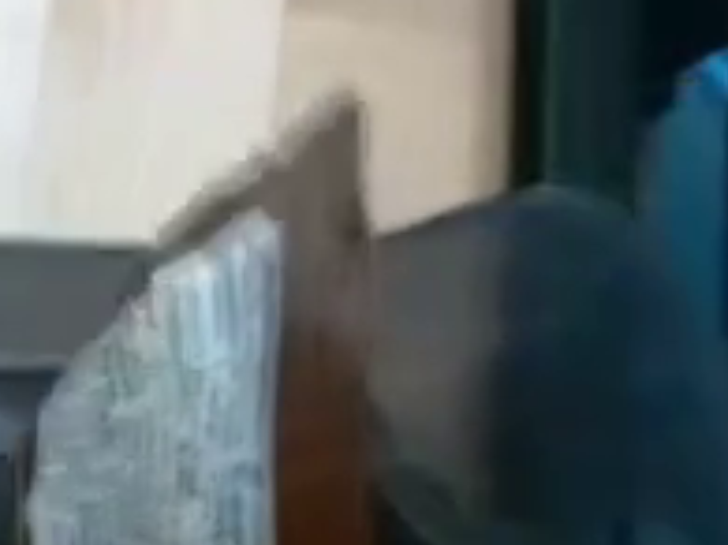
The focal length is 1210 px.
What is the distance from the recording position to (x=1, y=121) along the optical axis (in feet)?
0.74

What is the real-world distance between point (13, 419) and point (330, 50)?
10.1 cm

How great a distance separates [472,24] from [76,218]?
9.4cm

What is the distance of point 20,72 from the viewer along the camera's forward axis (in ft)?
0.75

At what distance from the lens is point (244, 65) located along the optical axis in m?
0.25

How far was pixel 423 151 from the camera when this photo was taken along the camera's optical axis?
255 millimetres

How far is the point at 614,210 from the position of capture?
0.26 metres

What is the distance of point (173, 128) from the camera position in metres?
0.24

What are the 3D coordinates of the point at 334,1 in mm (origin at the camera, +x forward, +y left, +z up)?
(256, 7, 56)

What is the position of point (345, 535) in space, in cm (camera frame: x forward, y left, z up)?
(9.7, 0.2, -2.1)

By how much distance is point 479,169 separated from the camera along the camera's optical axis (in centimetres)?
25.8

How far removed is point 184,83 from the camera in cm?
24.0

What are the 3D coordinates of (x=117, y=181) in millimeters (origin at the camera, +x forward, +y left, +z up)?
(230, 47, 18)

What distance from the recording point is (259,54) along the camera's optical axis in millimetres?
248
